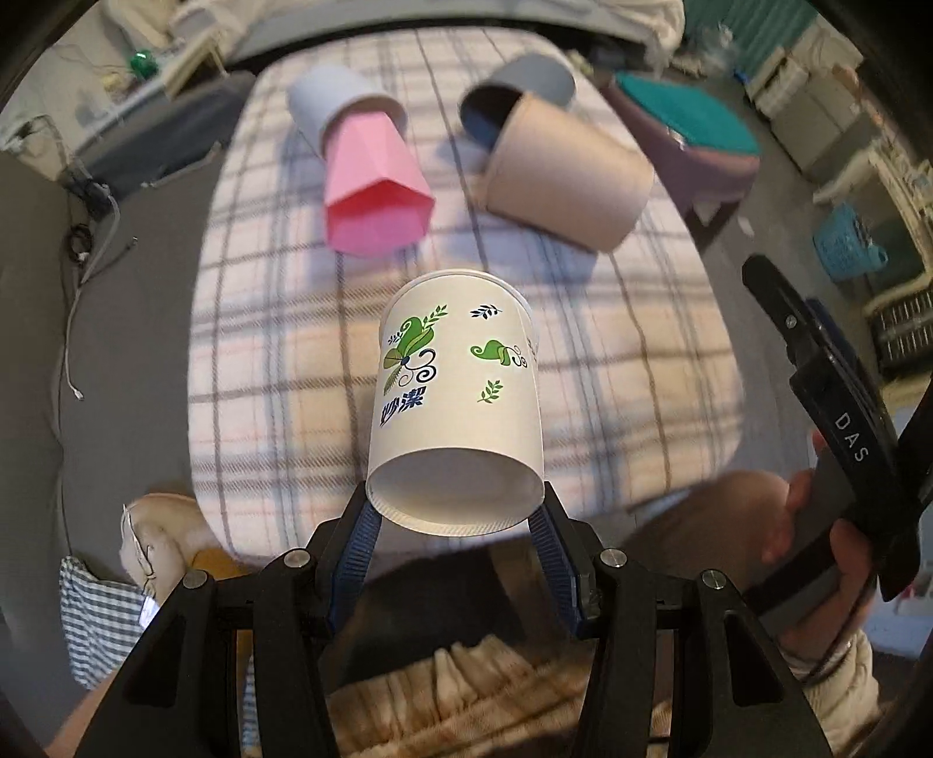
- Which object has the greater depth, the plaid blanket at (636, 361) or the paper cup at (455, 441)? Tell me briefly.
- The plaid blanket.
- How wide do my fingers need to spread to hold the paper cup at (455, 441) (inches)? Roughly is fine. Tell me briefly.
- Around 2 inches across.
